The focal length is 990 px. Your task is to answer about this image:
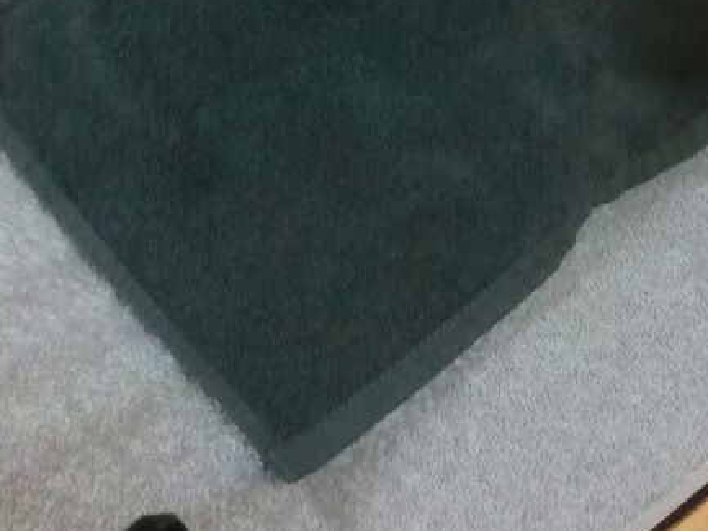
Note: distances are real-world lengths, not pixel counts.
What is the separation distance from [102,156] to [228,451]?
120 millimetres

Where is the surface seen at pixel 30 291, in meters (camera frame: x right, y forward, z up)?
(-0.116, 0.370, -0.010)

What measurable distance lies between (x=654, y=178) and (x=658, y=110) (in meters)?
0.029

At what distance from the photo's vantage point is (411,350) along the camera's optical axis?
37.9 cm

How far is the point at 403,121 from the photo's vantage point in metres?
0.397

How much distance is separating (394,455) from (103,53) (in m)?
0.188

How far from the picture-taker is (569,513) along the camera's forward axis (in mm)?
377

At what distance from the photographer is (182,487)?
36.3cm

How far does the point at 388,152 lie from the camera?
0.394 m

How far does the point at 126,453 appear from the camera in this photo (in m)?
0.363

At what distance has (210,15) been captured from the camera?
39.6 centimetres

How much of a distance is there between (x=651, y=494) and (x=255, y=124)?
0.691ft

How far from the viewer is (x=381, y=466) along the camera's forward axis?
37.3 cm

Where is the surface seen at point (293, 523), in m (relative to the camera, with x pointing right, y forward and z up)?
(-0.022, 0.365, -0.094)

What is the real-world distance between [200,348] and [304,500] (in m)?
0.068

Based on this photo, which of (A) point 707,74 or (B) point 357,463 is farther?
(A) point 707,74

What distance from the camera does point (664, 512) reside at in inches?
15.01

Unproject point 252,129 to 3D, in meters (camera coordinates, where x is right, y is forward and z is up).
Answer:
(-0.039, 0.390, 0.052)

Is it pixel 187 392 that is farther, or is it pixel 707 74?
pixel 707 74

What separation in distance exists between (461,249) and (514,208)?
28 mm
